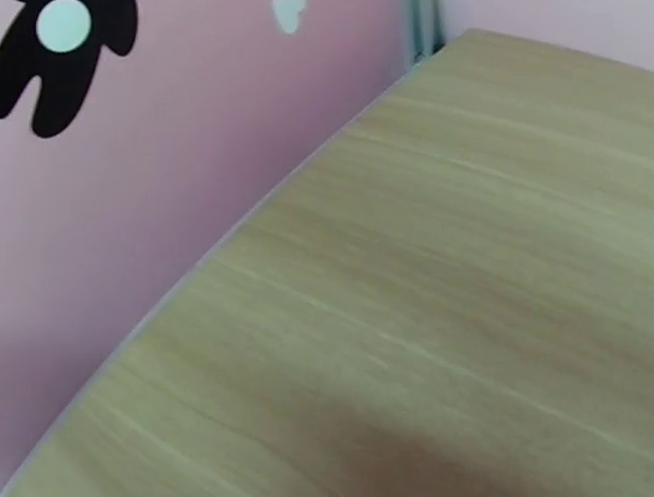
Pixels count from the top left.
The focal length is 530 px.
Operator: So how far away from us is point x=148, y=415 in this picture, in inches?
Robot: Roughly 9.2in from the viewpoint.
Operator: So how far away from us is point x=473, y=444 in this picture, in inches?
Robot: Roughly 7.5in from the viewpoint.
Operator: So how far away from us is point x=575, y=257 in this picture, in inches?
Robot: Roughly 9.6in from the viewpoint.
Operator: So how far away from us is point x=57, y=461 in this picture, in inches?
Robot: Roughly 8.8in from the viewpoint.
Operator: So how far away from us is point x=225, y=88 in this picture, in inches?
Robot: Roughly 13.3in from the viewpoint.
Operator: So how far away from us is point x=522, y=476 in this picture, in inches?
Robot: Roughly 6.9in from the viewpoint.
